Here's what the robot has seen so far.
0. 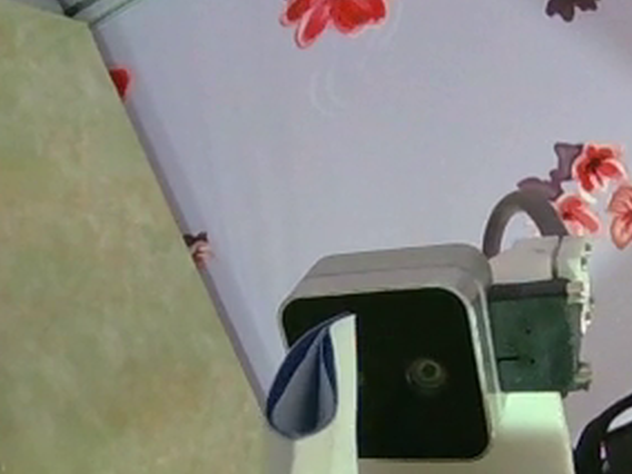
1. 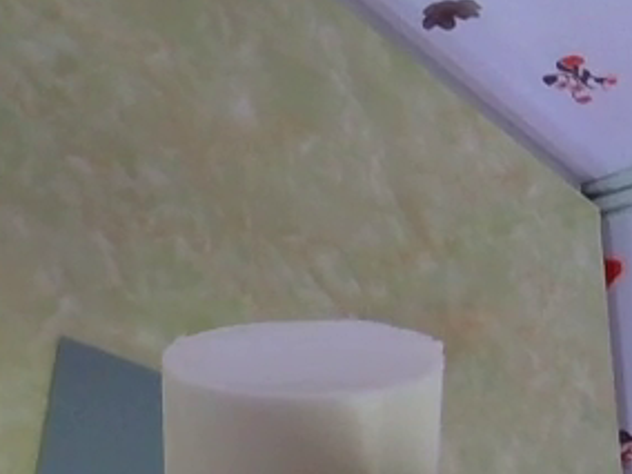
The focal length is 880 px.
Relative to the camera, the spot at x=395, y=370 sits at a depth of 0.07 metres.
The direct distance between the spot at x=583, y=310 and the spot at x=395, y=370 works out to 0.73 metres.
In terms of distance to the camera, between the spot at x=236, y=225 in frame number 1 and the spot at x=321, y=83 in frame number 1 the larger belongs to the spot at x=321, y=83 in frame number 1.
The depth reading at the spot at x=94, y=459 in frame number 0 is 0.53 metres.
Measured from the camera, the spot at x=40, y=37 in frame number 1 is 0.39 metres away.
